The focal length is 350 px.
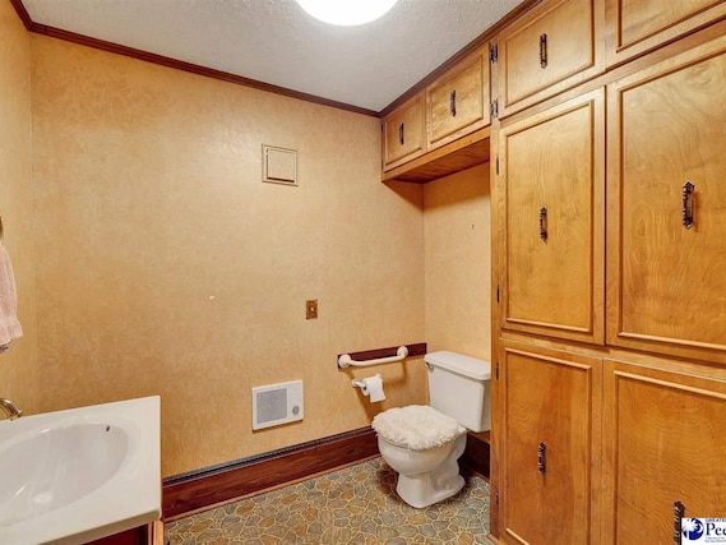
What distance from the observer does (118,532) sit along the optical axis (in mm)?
715

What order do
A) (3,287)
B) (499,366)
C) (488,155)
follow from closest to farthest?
(3,287) → (499,366) → (488,155)

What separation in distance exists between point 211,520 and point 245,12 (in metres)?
2.42

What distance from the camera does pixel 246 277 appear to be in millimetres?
2029

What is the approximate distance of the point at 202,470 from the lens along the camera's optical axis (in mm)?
1912

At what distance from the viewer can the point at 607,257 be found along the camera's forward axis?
4.12 feet

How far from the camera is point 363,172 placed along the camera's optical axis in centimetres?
242

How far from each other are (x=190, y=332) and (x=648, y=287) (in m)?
2.00

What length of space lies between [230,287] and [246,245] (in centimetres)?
26

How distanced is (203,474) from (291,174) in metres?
1.76

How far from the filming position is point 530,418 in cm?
151

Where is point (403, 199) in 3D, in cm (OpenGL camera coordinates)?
(29, 53, -258)

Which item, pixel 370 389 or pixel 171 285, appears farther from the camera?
pixel 370 389

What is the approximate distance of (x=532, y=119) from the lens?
4.82 feet

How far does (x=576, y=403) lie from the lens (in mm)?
1362

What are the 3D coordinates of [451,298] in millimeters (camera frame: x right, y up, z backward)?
(593, -173, -2418)

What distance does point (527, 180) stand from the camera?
1.50 meters

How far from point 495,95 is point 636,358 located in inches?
47.3

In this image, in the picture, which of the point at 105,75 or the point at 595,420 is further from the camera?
the point at 105,75

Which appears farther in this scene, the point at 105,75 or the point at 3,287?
the point at 105,75

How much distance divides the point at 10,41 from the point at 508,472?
274 centimetres

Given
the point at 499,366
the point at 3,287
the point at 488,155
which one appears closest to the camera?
the point at 3,287

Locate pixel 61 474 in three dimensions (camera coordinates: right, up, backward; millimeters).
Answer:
(-927, -620, -1065)
